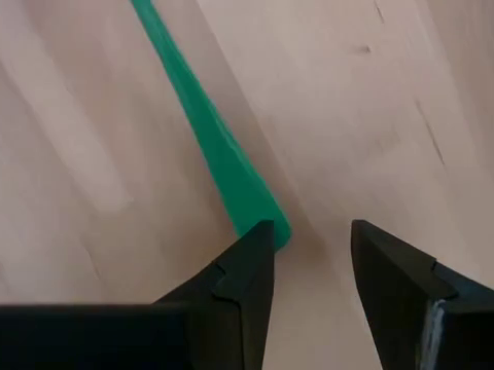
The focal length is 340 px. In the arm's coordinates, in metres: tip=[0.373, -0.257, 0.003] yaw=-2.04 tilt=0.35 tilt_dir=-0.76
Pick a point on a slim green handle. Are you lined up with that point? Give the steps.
Slim green handle: pixel (251, 205)
Going straight down, the gripper lands at: (309, 236)
Offset right in the picture ≈ -0.020 m
Offset up in the picture ≈ 0.012 m
Picture right, in the arm's axes = (cos(yaw), sin(yaw)) = (cos(-2.04), sin(-2.04)) = (-0.452, -0.892)
Picture up, in the arm's axes = (-sin(yaw), cos(yaw)) = (0.892, -0.452)
Move = offset right × picture right + offset up × picture up = -0.020 × (-0.452, -0.892) + 0.012 × (0.892, -0.452) = (0.020, 0.012) m
Target = tip + move = (0.373, -0.257) + (0.020, 0.012) = (0.393, -0.245) m
Distance to move = √(0.020² + 0.012²) = 0.023 m
Lined up (within 0.02 m)? 0.023 ≥ 0.02, so no
